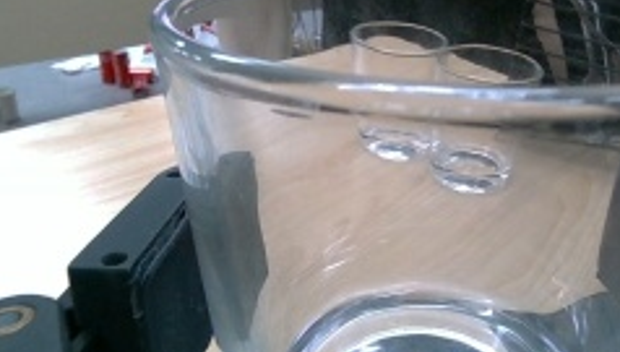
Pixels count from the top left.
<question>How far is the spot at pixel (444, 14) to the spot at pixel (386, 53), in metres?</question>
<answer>0.015 m.</answer>
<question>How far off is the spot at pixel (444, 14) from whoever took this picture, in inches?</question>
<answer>4.9 in.</answer>
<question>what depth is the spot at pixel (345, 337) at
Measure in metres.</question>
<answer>0.066 m.</answer>
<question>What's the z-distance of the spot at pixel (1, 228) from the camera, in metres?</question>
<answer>0.336 m.</answer>
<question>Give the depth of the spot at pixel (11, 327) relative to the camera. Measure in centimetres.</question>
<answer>6.5 cm.</answer>
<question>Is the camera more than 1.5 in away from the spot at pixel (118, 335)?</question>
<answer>Yes.</answer>
